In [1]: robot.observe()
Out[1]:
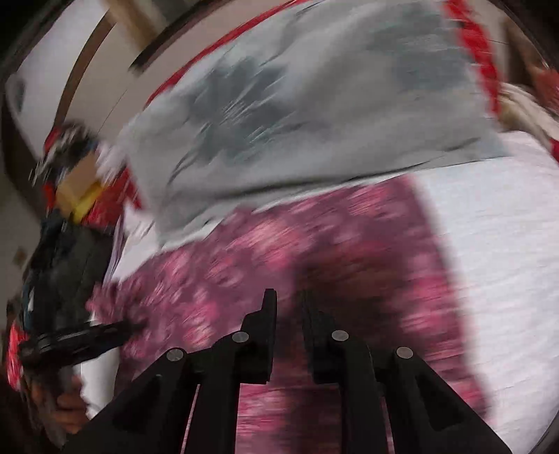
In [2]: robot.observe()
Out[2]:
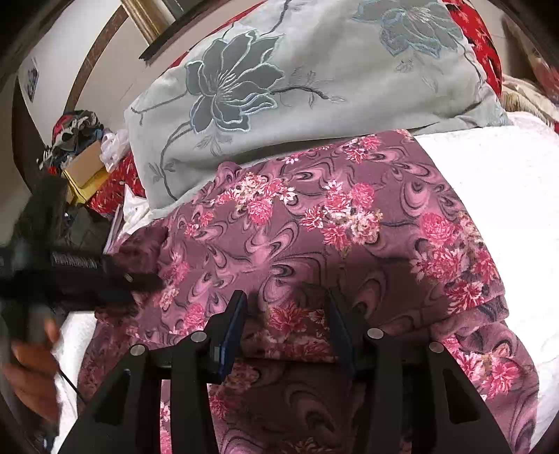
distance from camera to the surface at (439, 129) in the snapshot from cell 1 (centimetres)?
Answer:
17.6 cm
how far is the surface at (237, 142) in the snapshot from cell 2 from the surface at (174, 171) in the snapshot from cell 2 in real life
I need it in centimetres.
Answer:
12.8 cm
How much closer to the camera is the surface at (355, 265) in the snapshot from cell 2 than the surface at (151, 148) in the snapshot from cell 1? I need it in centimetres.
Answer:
17.2 cm
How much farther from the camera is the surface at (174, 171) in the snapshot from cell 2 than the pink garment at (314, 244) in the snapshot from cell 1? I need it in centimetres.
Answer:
11.4 cm
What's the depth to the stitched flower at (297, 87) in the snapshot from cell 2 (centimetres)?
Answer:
20.4 cm
